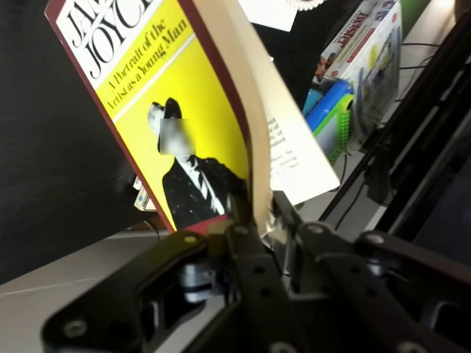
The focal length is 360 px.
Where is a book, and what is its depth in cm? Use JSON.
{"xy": [184, 82], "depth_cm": 16.1}
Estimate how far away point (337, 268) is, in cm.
9.8
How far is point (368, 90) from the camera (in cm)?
92.9
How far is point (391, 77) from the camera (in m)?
1.010
